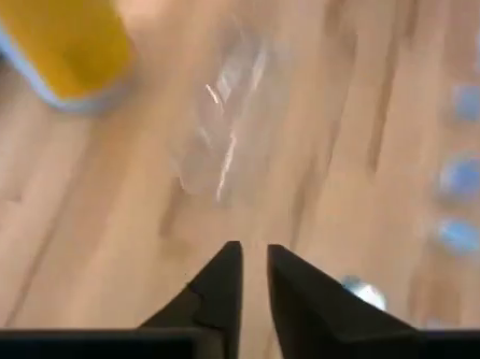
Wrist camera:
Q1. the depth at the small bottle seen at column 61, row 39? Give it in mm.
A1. ~262 millimetres

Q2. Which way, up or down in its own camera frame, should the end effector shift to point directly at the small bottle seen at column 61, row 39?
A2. up

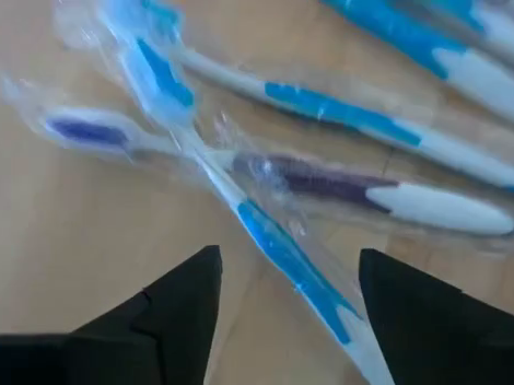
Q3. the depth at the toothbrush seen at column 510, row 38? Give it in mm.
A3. ~145 millimetres

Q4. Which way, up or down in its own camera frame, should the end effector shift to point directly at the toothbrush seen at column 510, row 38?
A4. up

